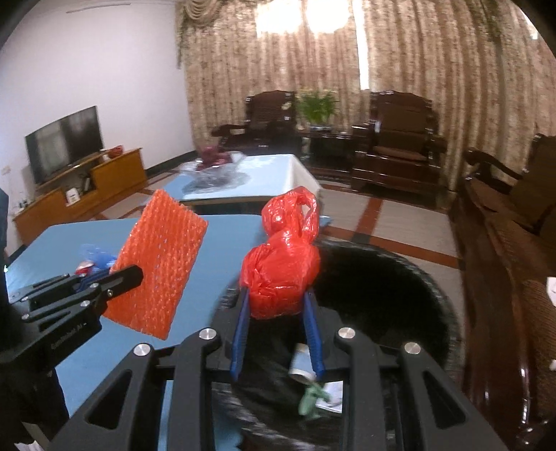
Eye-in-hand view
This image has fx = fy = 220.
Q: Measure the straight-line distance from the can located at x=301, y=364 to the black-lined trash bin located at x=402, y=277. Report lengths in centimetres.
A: 24.9 centimeters.
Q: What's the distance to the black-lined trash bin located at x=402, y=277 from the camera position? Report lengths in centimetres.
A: 31.6 centimeters.
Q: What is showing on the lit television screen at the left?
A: Nothing; the screen is dark.
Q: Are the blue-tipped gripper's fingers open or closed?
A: Open, with the fingers apart
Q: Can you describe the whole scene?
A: A room with patterned curtains and dark armchairs has a blue-covered surface on the left and a round black bin in front. A red plastic bag is above the bin, and a black robot arm on the left is next to an orange, cloth-like item. A television on a wooden cabinet and a green plant are in the background.
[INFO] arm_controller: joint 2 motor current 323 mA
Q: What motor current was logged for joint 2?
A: 323 mA
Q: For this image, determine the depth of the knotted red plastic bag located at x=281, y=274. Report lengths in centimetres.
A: 11.8 centimeters.
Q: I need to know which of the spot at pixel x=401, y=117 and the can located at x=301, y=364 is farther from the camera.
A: The spot at pixel x=401, y=117.
